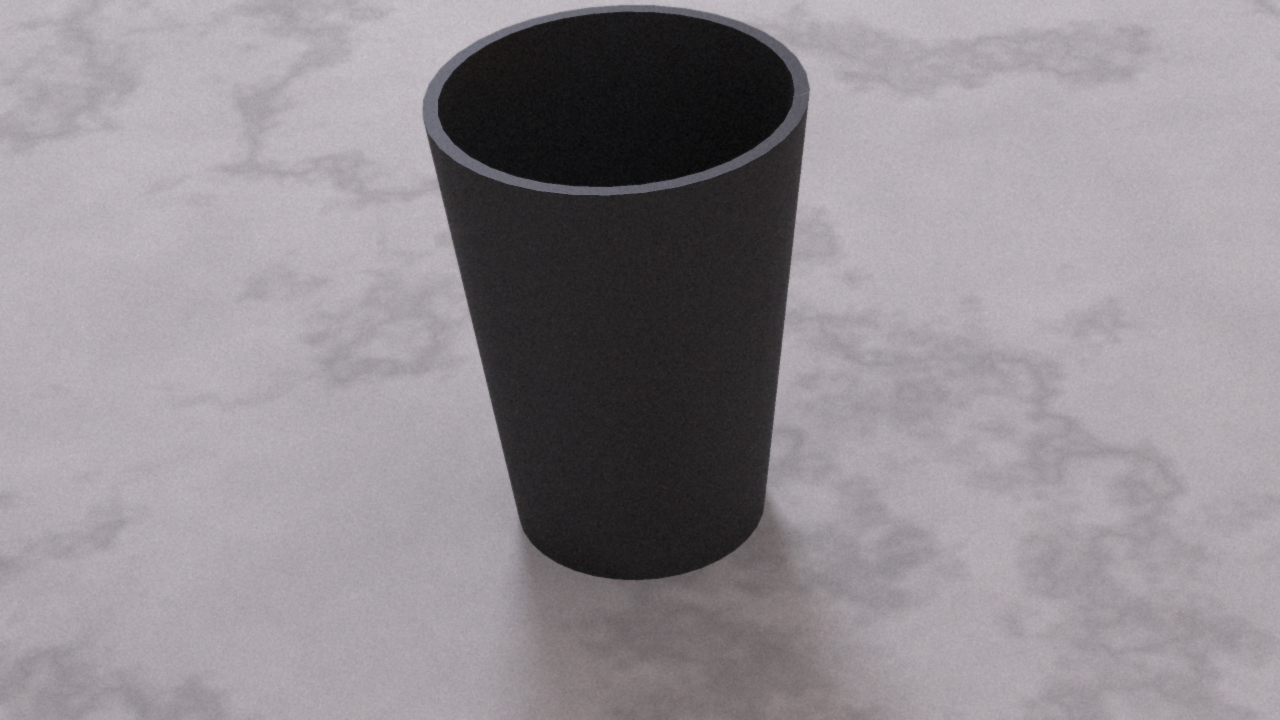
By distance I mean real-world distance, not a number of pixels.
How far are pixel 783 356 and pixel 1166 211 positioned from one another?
11.2 cm

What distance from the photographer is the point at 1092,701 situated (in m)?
0.562

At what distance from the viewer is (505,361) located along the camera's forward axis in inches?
22.65

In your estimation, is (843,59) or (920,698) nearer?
(920,698)

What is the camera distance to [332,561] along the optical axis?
0.611m

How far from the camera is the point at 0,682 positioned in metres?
0.584

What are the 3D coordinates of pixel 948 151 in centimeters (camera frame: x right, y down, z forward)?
(7.9, -5.4, 73.9)

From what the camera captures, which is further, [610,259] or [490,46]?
[490,46]

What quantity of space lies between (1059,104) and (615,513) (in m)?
0.227

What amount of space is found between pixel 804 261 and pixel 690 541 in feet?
0.406

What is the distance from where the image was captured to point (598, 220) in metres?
0.538

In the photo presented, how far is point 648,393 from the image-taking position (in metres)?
0.567

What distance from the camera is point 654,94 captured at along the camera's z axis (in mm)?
602

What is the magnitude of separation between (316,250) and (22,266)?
0.074 metres

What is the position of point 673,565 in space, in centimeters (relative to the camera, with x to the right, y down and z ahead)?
(0.7, 4.3, 59.9)

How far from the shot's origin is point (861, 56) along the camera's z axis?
30.85 inches

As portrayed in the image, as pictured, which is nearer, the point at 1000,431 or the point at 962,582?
the point at 962,582
